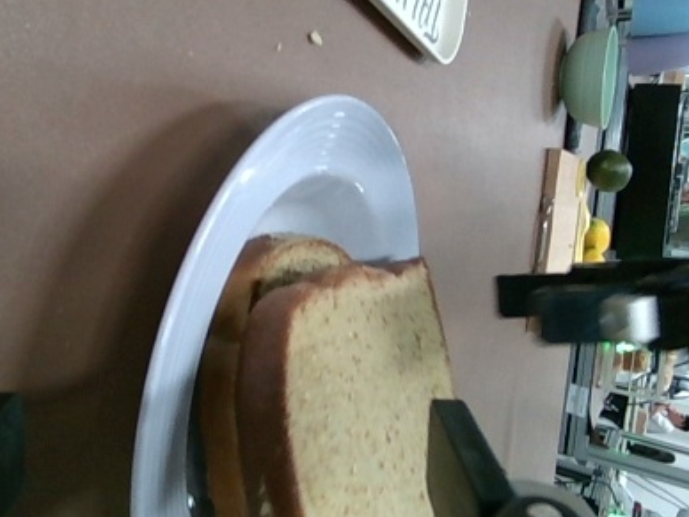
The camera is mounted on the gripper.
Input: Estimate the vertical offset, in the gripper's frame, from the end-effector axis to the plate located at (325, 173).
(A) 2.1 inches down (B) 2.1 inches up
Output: B
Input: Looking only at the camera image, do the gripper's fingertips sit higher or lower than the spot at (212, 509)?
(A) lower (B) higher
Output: B
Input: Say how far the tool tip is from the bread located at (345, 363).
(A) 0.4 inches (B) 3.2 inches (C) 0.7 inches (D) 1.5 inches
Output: B
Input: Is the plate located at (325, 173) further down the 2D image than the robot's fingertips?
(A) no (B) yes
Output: A
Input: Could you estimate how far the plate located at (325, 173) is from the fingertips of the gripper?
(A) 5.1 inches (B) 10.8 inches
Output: A
